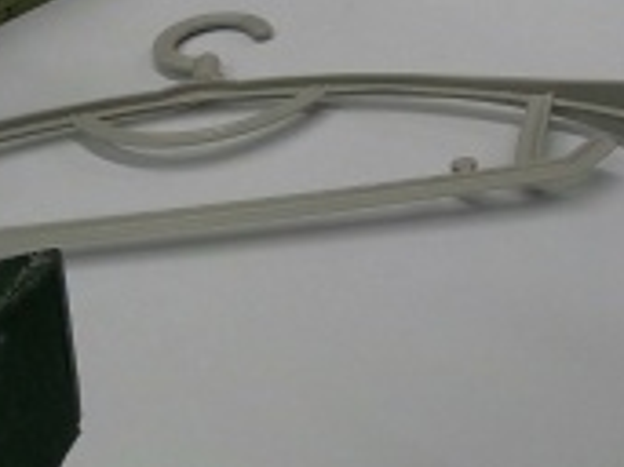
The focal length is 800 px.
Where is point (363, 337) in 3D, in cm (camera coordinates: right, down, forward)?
(1.7, 3.5, 26.4)

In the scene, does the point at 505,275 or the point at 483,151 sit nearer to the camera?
the point at 505,275

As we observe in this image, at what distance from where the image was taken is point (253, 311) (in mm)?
281

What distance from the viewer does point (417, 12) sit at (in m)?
0.429

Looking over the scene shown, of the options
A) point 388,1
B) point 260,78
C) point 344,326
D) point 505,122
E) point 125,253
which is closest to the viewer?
point 344,326

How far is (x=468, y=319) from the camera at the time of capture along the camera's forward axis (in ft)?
0.865

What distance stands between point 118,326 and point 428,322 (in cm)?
10.9

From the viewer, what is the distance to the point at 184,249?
1.021ft

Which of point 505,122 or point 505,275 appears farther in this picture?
point 505,122

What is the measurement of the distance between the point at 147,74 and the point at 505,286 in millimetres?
233

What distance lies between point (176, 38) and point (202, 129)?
0.324ft

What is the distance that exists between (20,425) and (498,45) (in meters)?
0.355

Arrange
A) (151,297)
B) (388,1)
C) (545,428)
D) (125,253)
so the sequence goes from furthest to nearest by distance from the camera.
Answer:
(388,1) → (125,253) → (151,297) → (545,428)

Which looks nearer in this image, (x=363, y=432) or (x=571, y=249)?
(x=363, y=432)

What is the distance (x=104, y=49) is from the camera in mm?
445

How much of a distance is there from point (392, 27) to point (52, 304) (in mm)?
362

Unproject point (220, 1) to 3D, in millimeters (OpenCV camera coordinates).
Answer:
(-53, -136, 471)

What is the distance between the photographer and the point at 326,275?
289 mm

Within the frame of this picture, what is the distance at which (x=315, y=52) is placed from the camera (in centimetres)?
41.2

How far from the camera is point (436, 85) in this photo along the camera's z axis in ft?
1.190

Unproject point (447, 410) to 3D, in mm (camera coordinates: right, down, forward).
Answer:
(41, 54, 238)

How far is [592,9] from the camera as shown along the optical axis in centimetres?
40.8

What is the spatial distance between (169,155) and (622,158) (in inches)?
7.67
